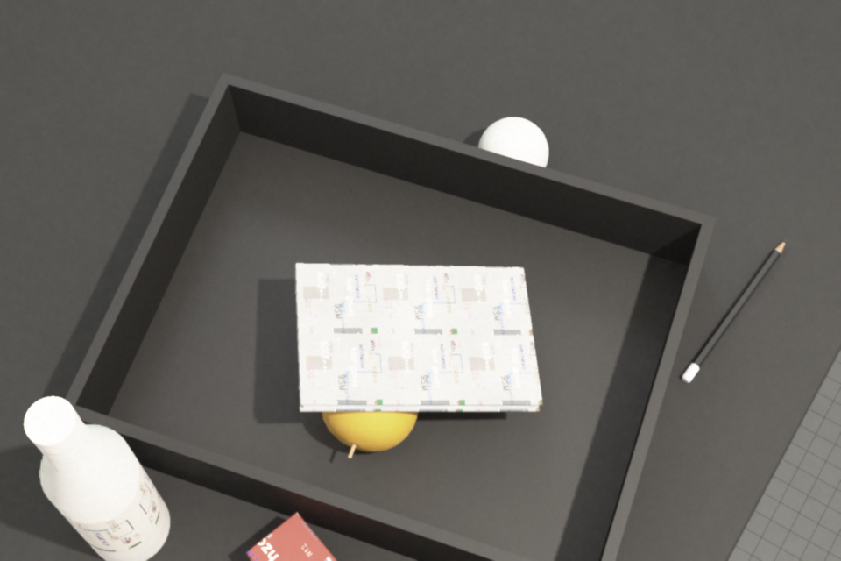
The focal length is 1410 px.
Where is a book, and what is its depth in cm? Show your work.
Pixel: (414, 338)
Edges: (298, 337), (533, 337)
Span in the image = 533 - 298 = 235 px
Real span ≈ 17.2 cm
Depth = focal length · real span / span in the image = 1410 · 17.2 / 235 = 103.2 cm
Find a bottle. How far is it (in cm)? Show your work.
Pixel: (97, 483)
Edges: (58, 510), (129, 448)
Span in the image = √((129 - 58)² + (510 - 448)²) = 94 px
Real span ≈ 5.8 cm
Depth = focal length · real span / span in the image = 1410 · 5.8 / 94 = 87.0 cm
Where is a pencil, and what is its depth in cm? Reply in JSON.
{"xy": [732, 314], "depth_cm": 109.6}
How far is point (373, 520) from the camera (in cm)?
96.4
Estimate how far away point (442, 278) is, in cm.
105.1
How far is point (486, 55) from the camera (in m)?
1.209
